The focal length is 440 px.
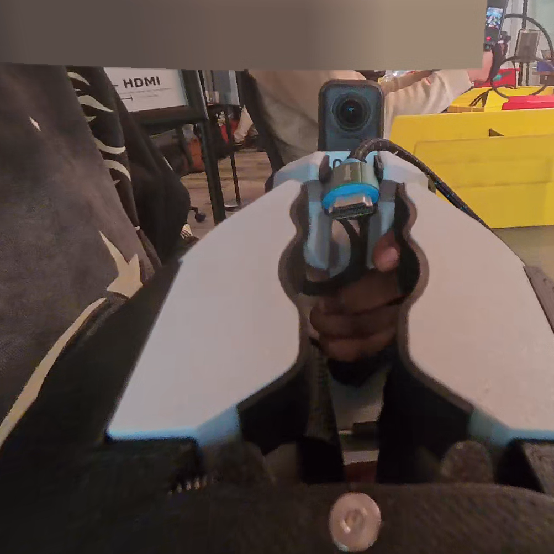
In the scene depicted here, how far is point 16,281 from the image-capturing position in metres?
0.207

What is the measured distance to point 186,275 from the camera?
0.096 meters

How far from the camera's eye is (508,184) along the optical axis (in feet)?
1.362

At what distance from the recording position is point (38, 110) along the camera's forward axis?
25.5 cm

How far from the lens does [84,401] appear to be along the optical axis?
7.6 cm

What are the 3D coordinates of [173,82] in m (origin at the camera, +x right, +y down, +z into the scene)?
(-0.135, -0.267, 0.602)

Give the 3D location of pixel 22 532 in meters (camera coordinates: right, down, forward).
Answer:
(-0.028, 0.029, 0.063)

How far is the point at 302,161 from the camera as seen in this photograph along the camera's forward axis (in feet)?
0.555

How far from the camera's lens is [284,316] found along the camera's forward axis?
8.4 cm

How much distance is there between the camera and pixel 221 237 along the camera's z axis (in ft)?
0.344

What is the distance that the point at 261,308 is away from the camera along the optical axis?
86mm

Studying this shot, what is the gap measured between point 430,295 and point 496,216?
41.5cm

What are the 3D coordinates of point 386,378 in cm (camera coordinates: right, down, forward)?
(6.5, 5.7, 25.9)
